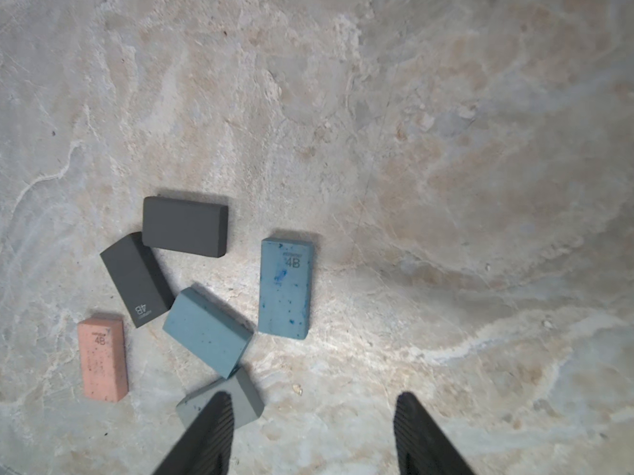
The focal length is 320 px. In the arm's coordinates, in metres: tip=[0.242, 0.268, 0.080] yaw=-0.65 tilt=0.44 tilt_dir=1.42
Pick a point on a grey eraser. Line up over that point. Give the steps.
Grey eraser: at (246, 391)
Spot straight below the gripper: (348, 325)
Offset right in the picture ≈ -0.052 m
Offset up in the picture ≈ -0.036 m
Picture right, in the arm's axes = (cos(yaw), sin(yaw)) = (cos(-0.65), sin(-0.65)) = (0.796, -0.605)
Picture up, in the arm's axes = (-sin(yaw), cos(yaw)) = (0.605, 0.796)
Move = offset right × picture right + offset up × picture up = -0.052 × (0.796, -0.605) + (-0.036) × (0.605, 0.796) = (-0.063, 0.003) m
Target = tip + move = (0.242, 0.268) + (-0.063, 0.003) = (0.179, 0.271) m
Length of the move = √((-0.063)² + 0.003²) = 0.063 m
Lined up already (within 0.02 m)? 0.063 ≥ 0.02, so no
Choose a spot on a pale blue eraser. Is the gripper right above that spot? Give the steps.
Pale blue eraser: at (287, 256)
Spot straight below the gripper: (348, 325)
Offset right in the picture ≈ -0.028 m
Offset up in the picture ≈ 0.033 m
Picture right, in the arm's axes = (cos(yaw), sin(yaw)) = (cos(-0.65), sin(-0.65)) = (0.796, -0.605)
Picture up, in the arm's axes = (-sin(yaw), cos(yaw)) = (0.605, 0.796)
Move = offset right × picture right + offset up × picture up = -0.028 × (0.796, -0.605) + 0.033 × (0.605, 0.796) = (-0.002, 0.043) m
Target = tip + move = (0.242, 0.268) + (-0.002, 0.043) = (0.240, 0.311) m
Length of the move = √((-0.002)² + 0.043²) = 0.043 m
Lined up (within 0.02 m)? 0.043 ≥ 0.02, so no
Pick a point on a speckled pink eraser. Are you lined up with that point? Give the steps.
Speckled pink eraser: at (100, 334)
Spot straight below the gripper: (348, 325)
Offset right in the picture ≈ -0.141 m
Offset up in the picture ≈ -0.013 m
Picture right, in the arm's axes = (cos(yaw), sin(yaw)) = (cos(-0.65), sin(-0.65)) = (0.796, -0.605)
Picture up, in the arm's axes = (-sin(yaw), cos(yaw)) = (0.605, 0.796)
Move = offset right × picture right + offset up × picture up = -0.141 × (0.796, -0.605) + (-0.013) × (0.605, 0.796) = (-0.120, 0.075) m
Target = tip + move = (0.242, 0.268) + (-0.120, 0.075) = (0.122, 0.343) m
Length of the move = √((-0.120)² + 0.075²) = 0.142 m
Lined up (within 0.02 m)? 0.142 ≥ 0.02, so no
